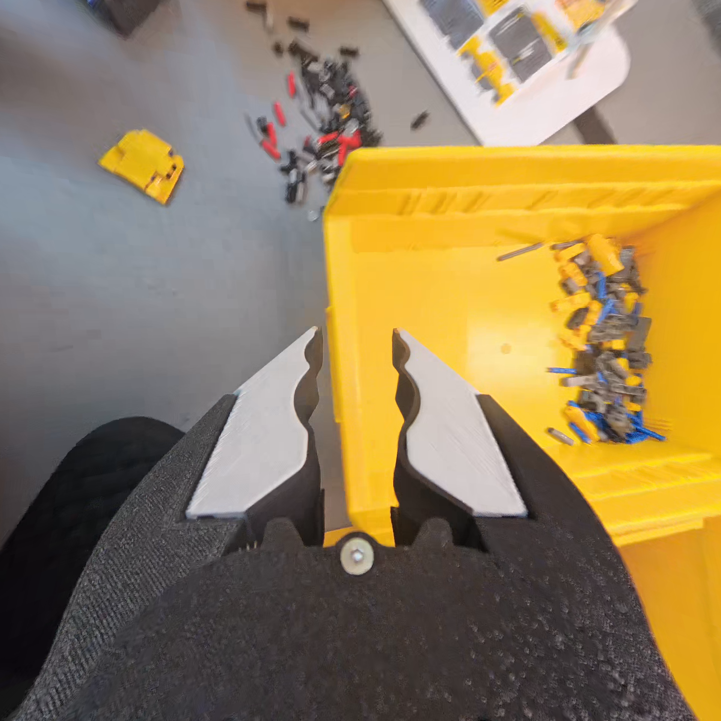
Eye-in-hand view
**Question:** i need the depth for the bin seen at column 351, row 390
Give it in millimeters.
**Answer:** 201 mm

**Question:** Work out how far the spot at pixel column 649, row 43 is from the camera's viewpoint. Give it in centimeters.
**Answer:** 29 cm

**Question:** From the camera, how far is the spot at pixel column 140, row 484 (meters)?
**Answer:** 0.07 m

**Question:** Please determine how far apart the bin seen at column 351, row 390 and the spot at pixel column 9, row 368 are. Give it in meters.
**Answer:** 0.25 m

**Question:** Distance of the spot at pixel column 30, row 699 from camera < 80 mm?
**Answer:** yes

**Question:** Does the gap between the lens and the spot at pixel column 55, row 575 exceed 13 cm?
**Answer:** yes

